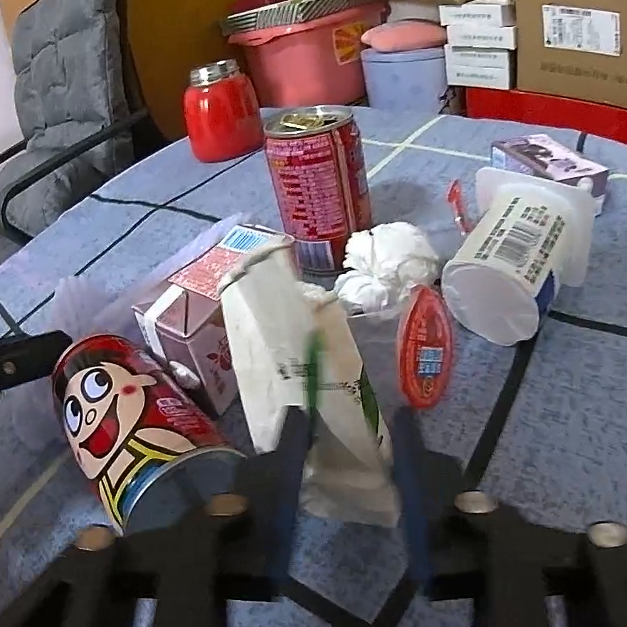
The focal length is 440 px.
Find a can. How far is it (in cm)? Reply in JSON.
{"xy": [314, 149], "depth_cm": 20.1}
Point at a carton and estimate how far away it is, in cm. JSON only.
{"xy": [587, 5], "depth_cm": 47.4}
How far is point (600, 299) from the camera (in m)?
0.20
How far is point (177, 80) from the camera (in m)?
0.72
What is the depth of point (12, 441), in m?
0.18
